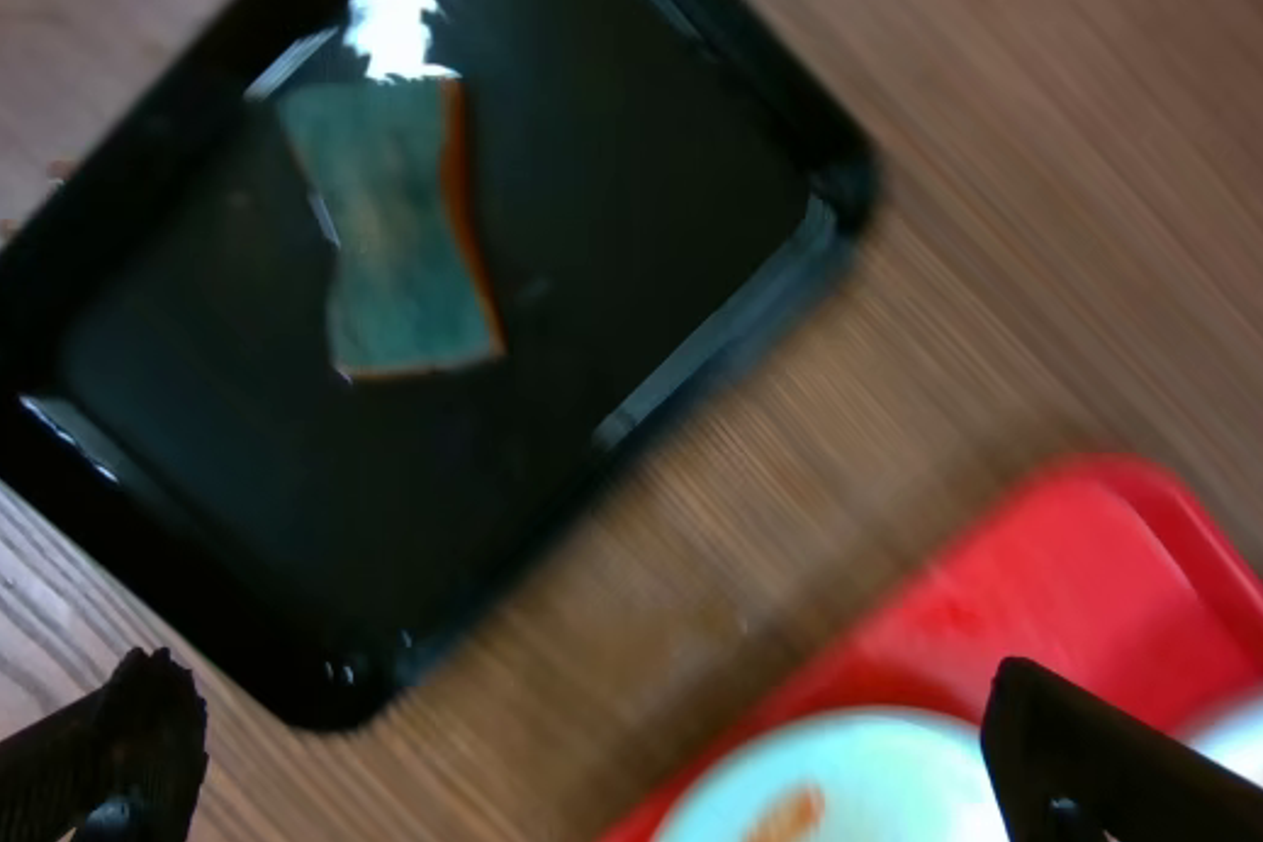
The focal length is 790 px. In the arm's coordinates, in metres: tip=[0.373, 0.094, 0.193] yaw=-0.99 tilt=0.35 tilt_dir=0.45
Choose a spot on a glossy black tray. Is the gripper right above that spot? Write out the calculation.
Glossy black tray: pixel (317, 509)
Where the gripper would land: (564, 457)
Offset right in the picture: about -0.091 m
Offset up in the picture: about -0.020 m
Picture right, in the arm's axes = (cos(yaw), sin(yaw)) = (cos(-0.99), sin(-0.99)) = (0.549, -0.836)
Picture up, in the arm's axes = (-sin(yaw), cos(yaw)) = (0.836, 0.549)
Move = offset right * picture right + offset up * picture up = -0.091 * (0.549, -0.836) + (-0.020) * (0.836, 0.549) = (-0.067, 0.065) m
New position = tip + move = (0.373, 0.094) + (-0.067, 0.065) = (0.306, 0.159) m
Length of the move = sqrt((-0.067)^2 + 0.065^2) = 0.093 m
Lined up (within 0.02 m)? 0.093 >= 0.02, so no
